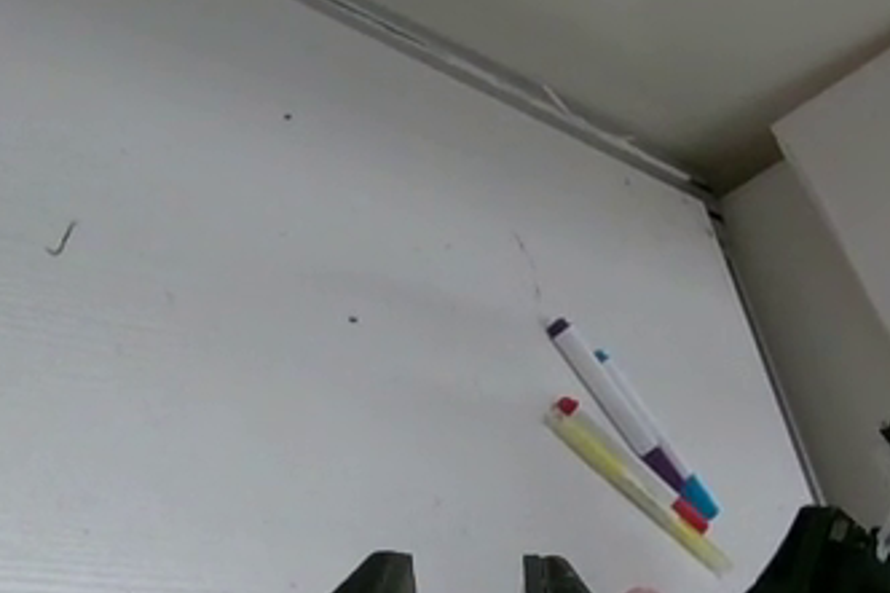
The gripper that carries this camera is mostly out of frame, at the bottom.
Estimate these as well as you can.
the yellow pen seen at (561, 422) L-R distance from jaws (cm; positive means right):
3.6
the yellow pen approach-axis distance ahead of gripper (cm):
28.6
